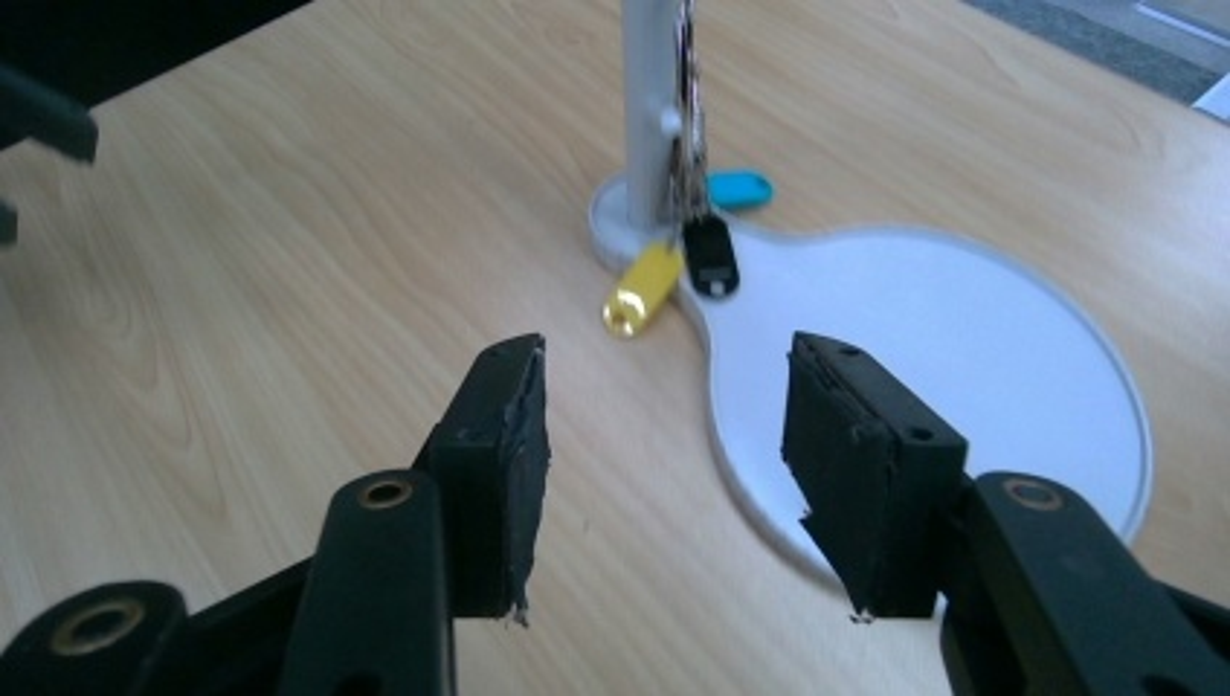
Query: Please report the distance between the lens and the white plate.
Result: About 0.255 metres.
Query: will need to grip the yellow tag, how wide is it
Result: About 0.021 metres.
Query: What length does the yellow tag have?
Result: About 0.048 metres.
